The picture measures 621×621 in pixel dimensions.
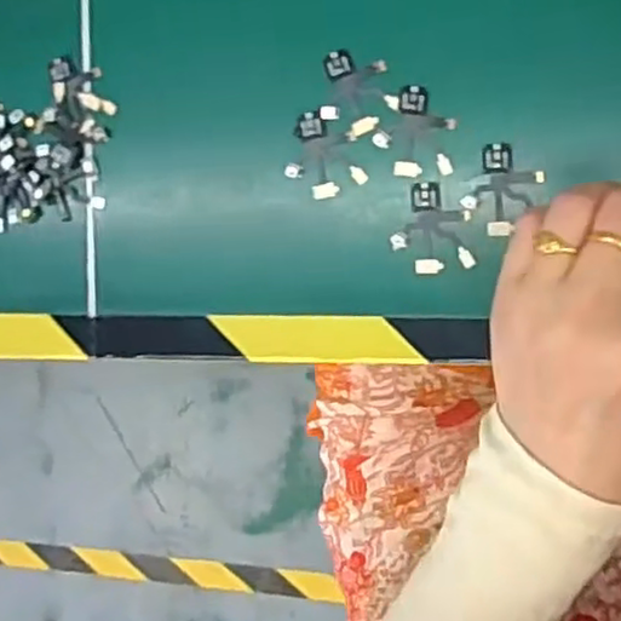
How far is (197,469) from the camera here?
1.200m

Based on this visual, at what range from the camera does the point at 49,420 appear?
1.283m

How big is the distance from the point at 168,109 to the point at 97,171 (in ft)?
0.141

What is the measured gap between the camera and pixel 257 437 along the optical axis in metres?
1.154

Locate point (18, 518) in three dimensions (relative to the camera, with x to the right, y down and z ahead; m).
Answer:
(-0.460, 0.324, 1.347)

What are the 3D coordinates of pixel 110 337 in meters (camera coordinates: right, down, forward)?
(-0.085, 0.009, 0.351)

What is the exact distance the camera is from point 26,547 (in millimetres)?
1346

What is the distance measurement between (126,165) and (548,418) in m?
0.204

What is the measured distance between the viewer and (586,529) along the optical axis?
0.264 meters

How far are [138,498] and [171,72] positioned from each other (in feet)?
3.286

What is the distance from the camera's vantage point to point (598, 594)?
375mm

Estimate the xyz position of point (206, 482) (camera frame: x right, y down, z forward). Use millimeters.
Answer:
(-146, 242, 1192)

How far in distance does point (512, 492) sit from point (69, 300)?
20.3 centimetres

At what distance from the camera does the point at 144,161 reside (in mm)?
339

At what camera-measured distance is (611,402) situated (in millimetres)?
241

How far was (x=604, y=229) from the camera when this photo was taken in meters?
0.243
